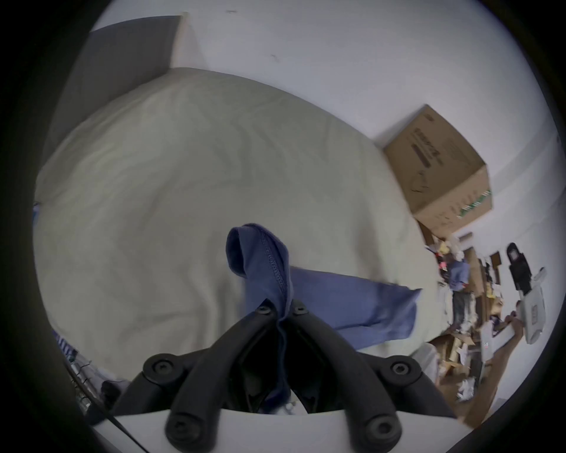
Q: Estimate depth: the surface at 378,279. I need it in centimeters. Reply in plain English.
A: The surface at 378,279 sits 39.8 centimeters from the camera.
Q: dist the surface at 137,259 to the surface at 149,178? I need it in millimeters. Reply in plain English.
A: Taking depth into account, the surface at 137,259 and the surface at 149,178 are 165 millimeters apart.
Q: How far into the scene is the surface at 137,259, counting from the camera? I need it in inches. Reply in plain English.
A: Looking through the camera, the surface at 137,259 is about 7.8 inches away.
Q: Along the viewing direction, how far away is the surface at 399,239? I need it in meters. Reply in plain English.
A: From the lens, the surface at 399,239 is about 0.532 meters away.
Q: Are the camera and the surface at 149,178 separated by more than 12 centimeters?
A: Yes.
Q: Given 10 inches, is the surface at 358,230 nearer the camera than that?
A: No.
